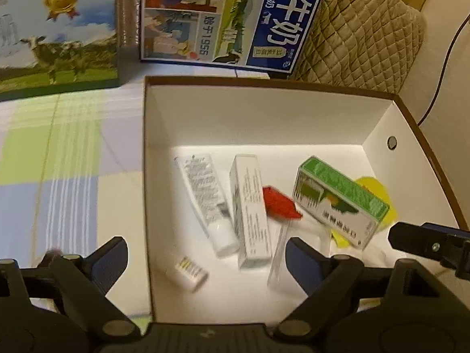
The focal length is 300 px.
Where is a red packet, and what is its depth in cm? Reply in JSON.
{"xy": [279, 203], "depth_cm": 32.0}
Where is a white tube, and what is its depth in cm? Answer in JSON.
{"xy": [206, 196], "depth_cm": 34.7}
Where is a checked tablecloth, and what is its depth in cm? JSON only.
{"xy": [13, 176], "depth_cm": 33.4}
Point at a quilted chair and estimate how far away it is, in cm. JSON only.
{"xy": [356, 28], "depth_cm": 52.8}
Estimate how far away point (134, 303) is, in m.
0.278
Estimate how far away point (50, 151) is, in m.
0.366
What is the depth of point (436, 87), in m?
0.600
